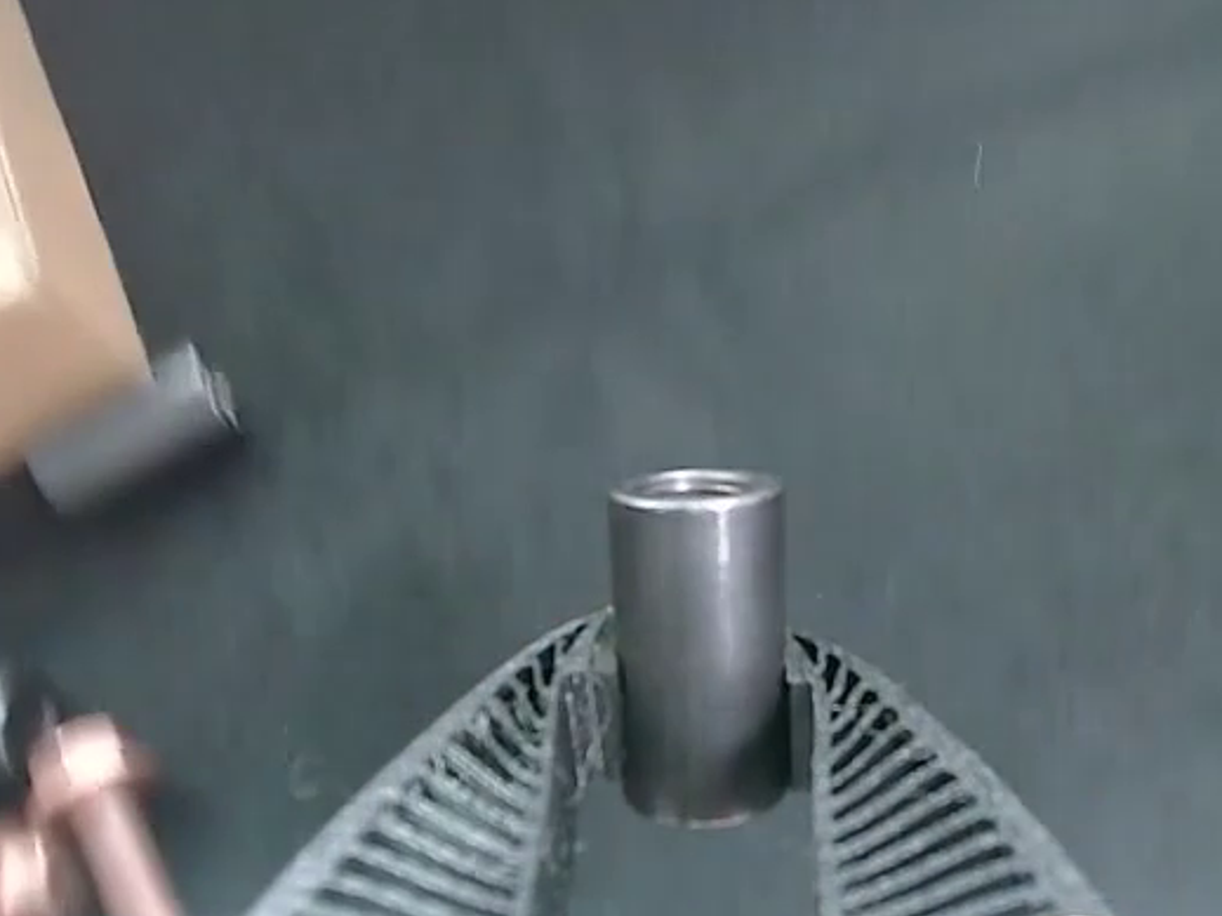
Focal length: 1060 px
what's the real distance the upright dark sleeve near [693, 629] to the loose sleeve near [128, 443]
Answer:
16.4 centimeters
